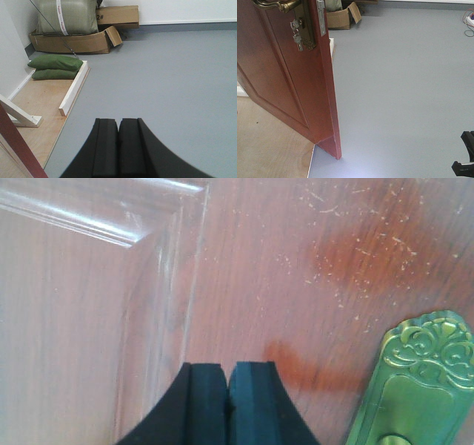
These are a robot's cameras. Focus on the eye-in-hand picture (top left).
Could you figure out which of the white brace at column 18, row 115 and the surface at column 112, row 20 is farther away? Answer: Ranking the white brace at column 18, row 115 and the surface at column 112, row 20 by depth, the farther comes out as the surface at column 112, row 20.
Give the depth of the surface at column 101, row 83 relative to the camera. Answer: The depth of the surface at column 101, row 83 is 5.5 feet.
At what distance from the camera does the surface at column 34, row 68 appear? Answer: In camera coordinates, the surface at column 34, row 68 has a depth of 6.2 feet.
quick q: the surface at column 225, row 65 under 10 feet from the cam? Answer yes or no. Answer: Yes.
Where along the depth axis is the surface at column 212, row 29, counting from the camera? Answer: The z-distance from the camera to the surface at column 212, row 29 is 7.6 feet.
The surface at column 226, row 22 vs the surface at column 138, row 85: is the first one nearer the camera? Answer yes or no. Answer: No.
